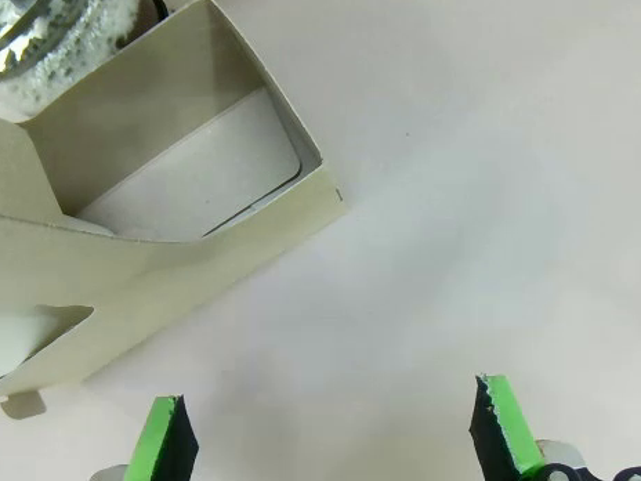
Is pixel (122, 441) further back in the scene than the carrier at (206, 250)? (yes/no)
Yes
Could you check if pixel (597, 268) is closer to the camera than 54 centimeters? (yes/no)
Yes
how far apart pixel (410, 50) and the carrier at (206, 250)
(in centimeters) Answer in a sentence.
The direct distance between pixel (410, 50) and the carrier at (206, 250) works out to 15.3 centimeters.
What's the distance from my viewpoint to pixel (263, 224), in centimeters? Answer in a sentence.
Relative to the camera, pixel (263, 224) sits at a depth of 19.6 centimeters.
